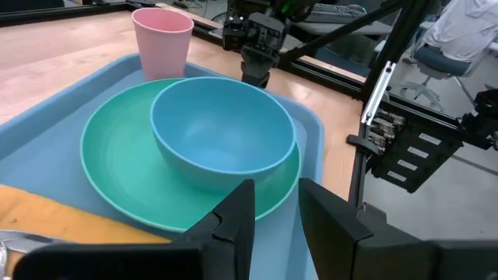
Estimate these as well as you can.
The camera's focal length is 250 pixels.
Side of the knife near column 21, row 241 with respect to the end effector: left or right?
left
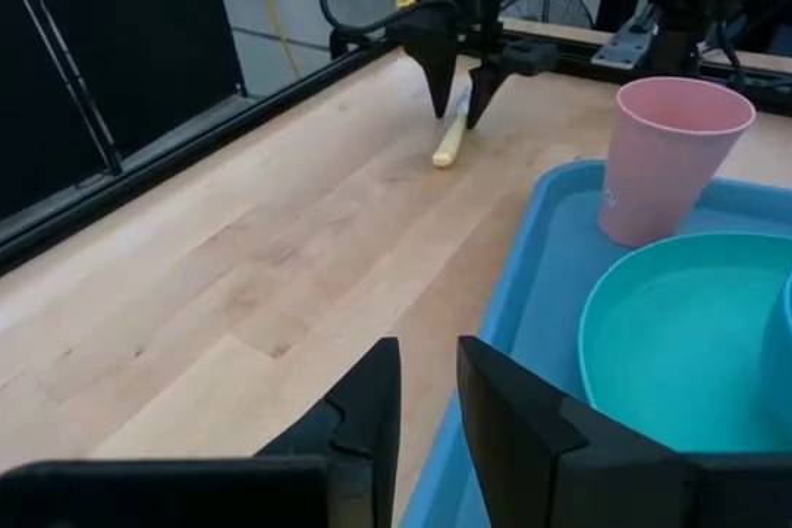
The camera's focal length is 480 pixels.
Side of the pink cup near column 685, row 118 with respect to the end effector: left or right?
right
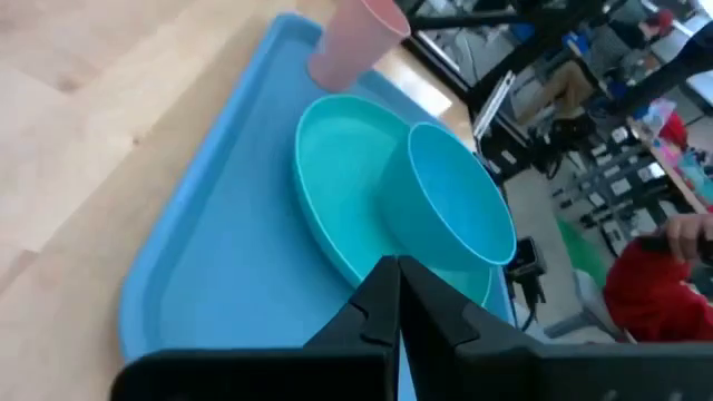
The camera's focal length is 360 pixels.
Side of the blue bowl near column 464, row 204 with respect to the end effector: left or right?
right
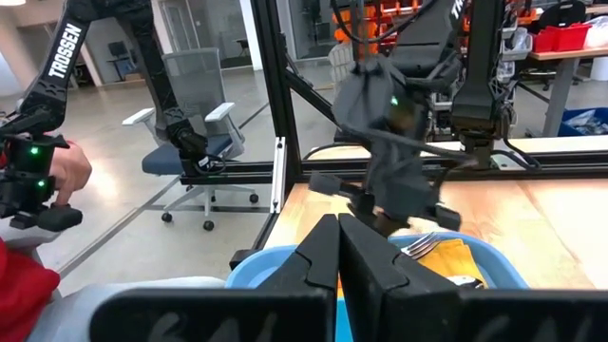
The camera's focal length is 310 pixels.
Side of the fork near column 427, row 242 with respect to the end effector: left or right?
right
